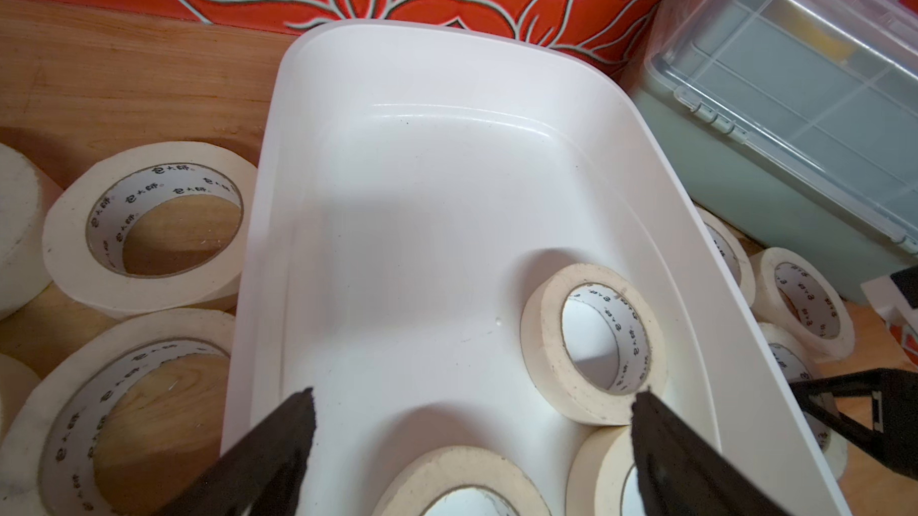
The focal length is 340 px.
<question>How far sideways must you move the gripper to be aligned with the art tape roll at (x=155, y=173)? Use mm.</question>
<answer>left 215 mm</answer>
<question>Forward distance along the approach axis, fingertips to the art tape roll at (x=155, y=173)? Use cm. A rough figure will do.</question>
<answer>16 cm</answer>
